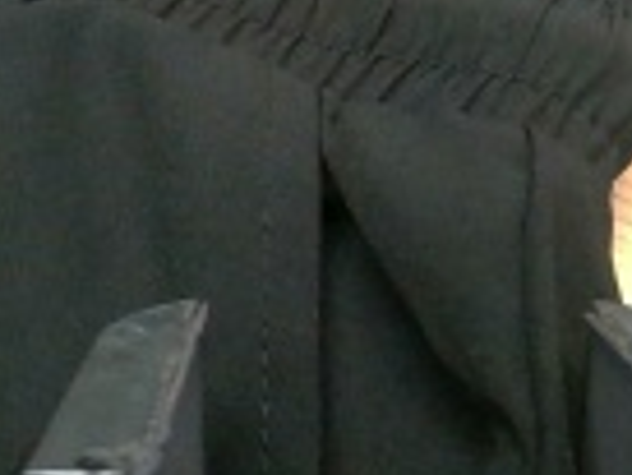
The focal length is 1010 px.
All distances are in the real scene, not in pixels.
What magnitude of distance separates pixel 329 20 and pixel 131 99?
3.2 centimetres

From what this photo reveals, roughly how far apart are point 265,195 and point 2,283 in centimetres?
3.1

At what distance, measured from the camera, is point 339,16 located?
0.140m

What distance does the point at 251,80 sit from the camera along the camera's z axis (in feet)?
0.412

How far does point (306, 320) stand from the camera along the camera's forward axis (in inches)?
4.16

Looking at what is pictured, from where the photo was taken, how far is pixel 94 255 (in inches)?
4.48

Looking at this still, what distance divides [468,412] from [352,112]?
4.2 centimetres

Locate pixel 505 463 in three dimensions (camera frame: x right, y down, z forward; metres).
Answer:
(0.019, 0.023, 0.100)

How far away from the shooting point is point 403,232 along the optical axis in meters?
0.109

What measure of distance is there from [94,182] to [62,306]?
0.055 ft

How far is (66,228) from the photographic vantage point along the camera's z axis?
0.116 m

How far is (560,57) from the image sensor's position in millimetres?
130

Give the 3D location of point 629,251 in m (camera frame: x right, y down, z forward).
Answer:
(0.045, 0.002, 0.145)

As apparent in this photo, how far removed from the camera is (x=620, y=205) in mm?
149

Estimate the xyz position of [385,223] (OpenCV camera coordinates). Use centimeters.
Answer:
(0.8, -0.1, 11.0)

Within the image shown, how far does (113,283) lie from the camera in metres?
0.112
